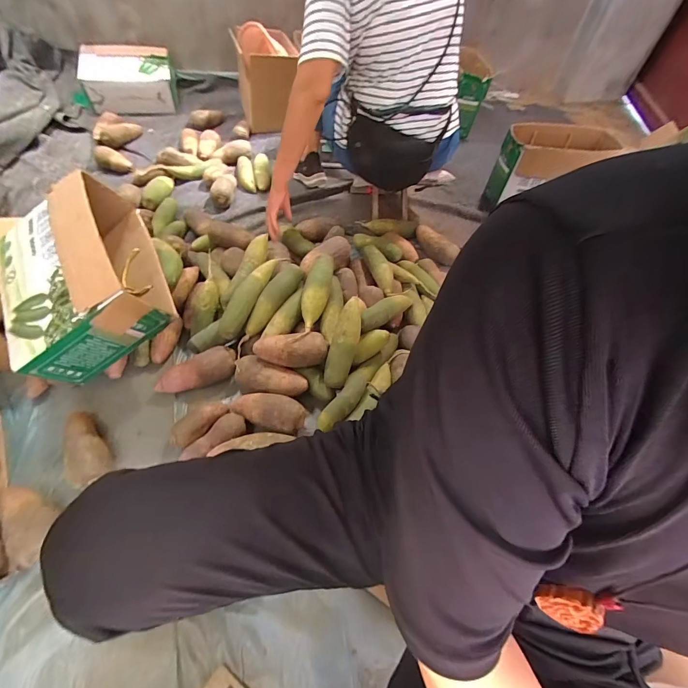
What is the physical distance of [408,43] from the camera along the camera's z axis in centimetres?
83.9

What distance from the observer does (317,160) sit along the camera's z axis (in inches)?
52.23

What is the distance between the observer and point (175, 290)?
884 millimetres

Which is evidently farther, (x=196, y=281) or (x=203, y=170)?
(x=203, y=170)

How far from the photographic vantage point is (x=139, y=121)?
1.61 m

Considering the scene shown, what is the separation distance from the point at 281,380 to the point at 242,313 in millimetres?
183

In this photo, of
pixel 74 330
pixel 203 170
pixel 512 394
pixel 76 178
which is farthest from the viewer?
pixel 203 170

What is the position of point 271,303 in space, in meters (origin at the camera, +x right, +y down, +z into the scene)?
(-0.178, -0.099, 0.875)

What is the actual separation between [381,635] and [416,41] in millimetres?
1248

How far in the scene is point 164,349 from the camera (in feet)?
2.90

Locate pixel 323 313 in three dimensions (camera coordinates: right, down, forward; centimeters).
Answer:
(-5.1, -7.4, 87.7)

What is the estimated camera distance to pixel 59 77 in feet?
5.63

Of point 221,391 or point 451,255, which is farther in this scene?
point 451,255

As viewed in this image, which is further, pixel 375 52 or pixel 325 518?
pixel 375 52

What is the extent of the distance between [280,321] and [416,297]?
1.243ft

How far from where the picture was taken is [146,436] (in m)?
0.78

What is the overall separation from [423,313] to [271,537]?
2.486 feet

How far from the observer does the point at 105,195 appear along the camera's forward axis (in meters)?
0.82

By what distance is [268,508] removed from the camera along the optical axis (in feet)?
1.09

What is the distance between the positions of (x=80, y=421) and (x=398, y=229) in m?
1.04

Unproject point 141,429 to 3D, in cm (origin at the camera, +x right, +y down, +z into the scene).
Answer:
(-44.9, 19.0, 78.9)

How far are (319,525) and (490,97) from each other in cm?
254.9

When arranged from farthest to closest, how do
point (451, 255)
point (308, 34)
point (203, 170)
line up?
point (203, 170), point (451, 255), point (308, 34)
